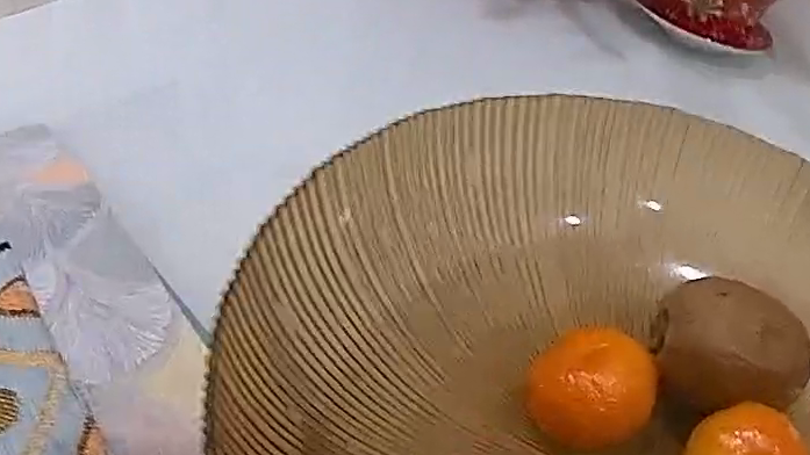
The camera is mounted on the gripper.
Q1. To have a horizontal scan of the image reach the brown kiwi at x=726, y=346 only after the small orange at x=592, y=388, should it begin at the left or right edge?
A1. left

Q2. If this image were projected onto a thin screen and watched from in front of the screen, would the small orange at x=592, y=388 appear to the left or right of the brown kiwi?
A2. left

